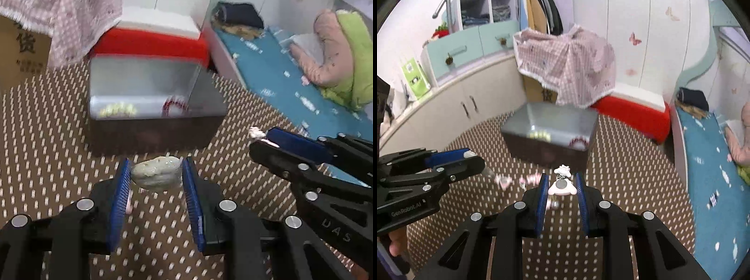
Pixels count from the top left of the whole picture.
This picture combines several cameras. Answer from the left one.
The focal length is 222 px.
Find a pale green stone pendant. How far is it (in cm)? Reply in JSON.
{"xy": [156, 176], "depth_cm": 12.2}
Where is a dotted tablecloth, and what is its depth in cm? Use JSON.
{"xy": [15, 155], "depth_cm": 20.8}
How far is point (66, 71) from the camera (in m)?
0.33
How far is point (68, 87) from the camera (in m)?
0.30
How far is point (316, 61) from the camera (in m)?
1.16
